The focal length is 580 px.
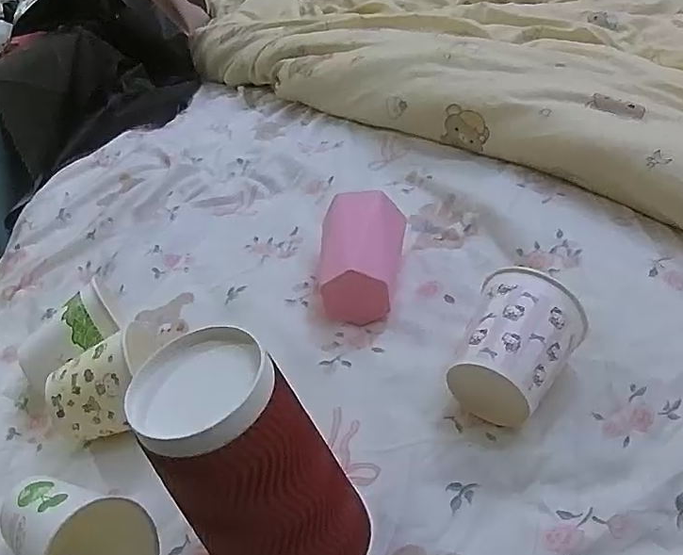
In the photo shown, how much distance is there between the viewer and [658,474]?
0.265 metres

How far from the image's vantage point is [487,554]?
25.4 centimetres

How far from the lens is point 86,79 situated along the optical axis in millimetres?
970

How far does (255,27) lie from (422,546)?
36.29 inches

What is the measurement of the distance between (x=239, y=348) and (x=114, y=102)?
3.382 feet

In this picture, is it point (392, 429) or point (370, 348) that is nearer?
point (392, 429)

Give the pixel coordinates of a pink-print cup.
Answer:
(519,349)

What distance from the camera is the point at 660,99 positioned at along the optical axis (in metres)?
0.505

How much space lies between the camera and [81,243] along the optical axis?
59.3 cm

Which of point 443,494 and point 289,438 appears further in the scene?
point 443,494

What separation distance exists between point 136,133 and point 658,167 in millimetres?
721

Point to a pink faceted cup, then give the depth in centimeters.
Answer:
[361, 259], 40.8 centimeters

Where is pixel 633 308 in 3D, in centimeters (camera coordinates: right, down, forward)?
(20.0, 1.3, 36.3)

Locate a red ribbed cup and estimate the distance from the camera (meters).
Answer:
(265,476), 0.208 meters

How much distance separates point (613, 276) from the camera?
0.390 m

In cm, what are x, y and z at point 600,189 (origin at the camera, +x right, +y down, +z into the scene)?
(22.4, -8.5, 47.0)

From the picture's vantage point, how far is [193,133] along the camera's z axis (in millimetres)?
808

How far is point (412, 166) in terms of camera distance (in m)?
0.598

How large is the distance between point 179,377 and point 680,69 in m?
0.680
